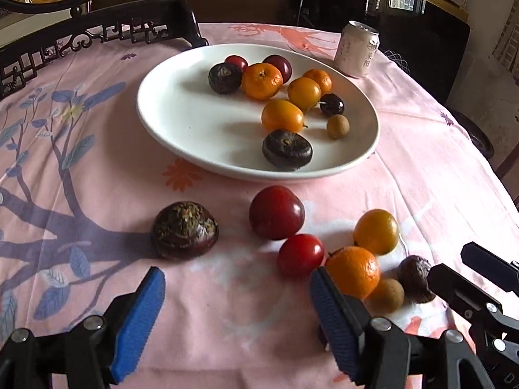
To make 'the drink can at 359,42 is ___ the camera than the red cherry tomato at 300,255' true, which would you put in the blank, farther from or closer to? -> farther from
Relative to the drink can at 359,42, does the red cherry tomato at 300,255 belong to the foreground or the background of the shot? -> the foreground
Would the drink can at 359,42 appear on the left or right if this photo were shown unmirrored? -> right
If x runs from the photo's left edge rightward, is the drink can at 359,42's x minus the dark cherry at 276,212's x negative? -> no
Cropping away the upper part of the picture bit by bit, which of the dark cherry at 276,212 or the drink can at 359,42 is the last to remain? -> the dark cherry
